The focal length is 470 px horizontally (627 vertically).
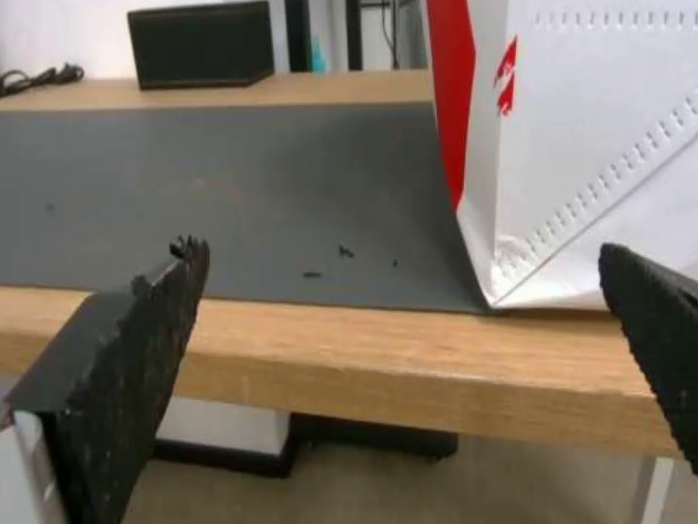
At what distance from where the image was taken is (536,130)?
21.1 cm

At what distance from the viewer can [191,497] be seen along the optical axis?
4.079 feet

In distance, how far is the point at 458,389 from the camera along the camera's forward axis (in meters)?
0.227

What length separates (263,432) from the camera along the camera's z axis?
123.2 cm

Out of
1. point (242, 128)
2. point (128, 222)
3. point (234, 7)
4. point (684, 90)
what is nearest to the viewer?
point (684, 90)

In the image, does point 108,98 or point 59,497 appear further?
point 108,98

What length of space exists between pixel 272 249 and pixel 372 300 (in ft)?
0.290

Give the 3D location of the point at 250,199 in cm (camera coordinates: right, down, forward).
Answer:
(-8.1, -3.8, 39.3)

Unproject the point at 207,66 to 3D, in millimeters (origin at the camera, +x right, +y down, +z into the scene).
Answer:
(-233, -241, 780)

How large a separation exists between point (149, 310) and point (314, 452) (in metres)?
1.279

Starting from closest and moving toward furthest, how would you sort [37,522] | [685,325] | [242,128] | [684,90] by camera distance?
[37,522] → [685,325] → [684,90] → [242,128]

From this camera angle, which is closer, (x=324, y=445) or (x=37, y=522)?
(x=37, y=522)

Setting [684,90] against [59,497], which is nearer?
[59,497]

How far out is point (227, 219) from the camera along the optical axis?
0.365 metres

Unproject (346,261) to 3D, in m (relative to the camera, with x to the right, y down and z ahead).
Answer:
(-0.002, 0.000, 0.303)

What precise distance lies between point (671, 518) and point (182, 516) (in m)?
1.169

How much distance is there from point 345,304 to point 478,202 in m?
0.085

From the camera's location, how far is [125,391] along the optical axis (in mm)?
88

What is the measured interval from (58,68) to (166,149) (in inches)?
25.75

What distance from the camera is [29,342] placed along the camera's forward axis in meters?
0.283

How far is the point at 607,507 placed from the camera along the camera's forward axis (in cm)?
110.8

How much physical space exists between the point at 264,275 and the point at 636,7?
0.726 feet

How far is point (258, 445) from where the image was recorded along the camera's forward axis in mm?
1252
